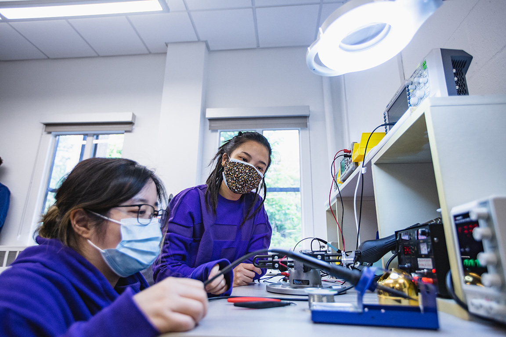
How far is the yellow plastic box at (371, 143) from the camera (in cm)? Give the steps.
Edge pixels: (380, 132), (352, 161)
Physical size ≈ 17.1 cm
Size in pixels = √((380 − 352)² + (161 − 132)²) = 40 px
Focal length ≈ 290 px
Distance = focal length × physical size / size in pixels = 290 × 17.1 / 40 = 124.0 cm
